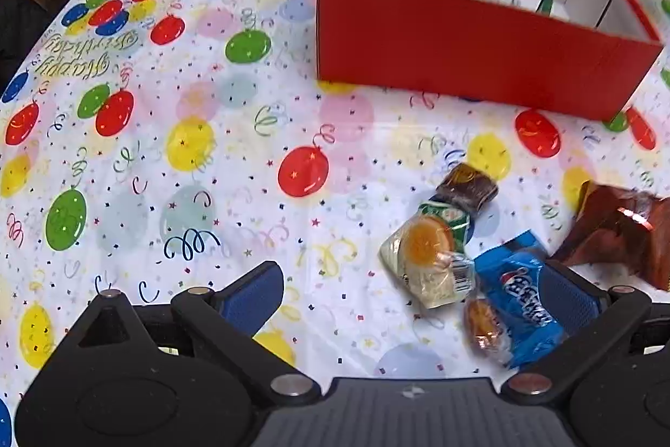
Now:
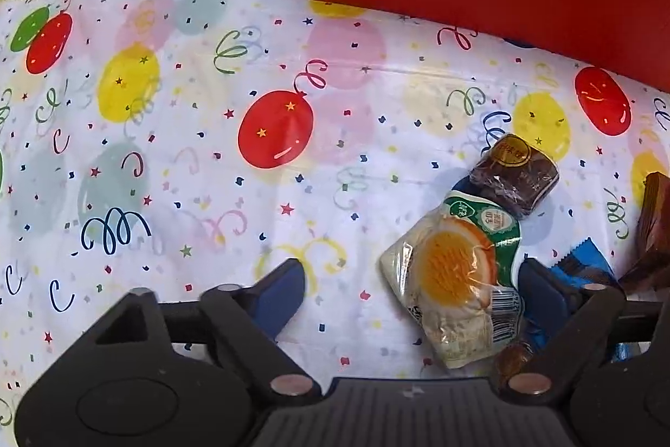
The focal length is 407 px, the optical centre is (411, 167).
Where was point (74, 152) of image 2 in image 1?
[152, 192]
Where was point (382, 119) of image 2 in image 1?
[375, 161]
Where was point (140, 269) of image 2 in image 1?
[213, 268]
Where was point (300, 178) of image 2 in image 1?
[322, 202]
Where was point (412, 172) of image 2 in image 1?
[397, 194]
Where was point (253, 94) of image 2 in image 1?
[286, 149]
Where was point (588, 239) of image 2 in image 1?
[528, 231]
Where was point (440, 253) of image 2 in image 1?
[417, 237]
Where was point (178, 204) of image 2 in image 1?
[239, 223]
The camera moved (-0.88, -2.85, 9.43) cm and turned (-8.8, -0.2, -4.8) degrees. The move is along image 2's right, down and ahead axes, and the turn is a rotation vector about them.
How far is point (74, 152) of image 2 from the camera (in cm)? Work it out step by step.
In image 1: (152, 192)
Lens distortion: too large to triangulate
Depth by eye: about 16.3 cm
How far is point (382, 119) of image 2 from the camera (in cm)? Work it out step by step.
In image 1: (375, 161)
Lens distortion: small
With the camera's turn undone = (375, 161) rotated by (8.8, 0.2, 4.8) degrees = (379, 95)
Disparity in y = 95 - 119 = -24 px
Pixels from centre = 95 - 167 = -72 px
Depth = (focal length * move down - pixels from centre * move ahead) / disparity = (407 * (-2.85) - (-72) * 9.43) / (-24) = (-1159.95 - (-678.96)) / (-24) = -480.99 / (-24) = 20.0 cm
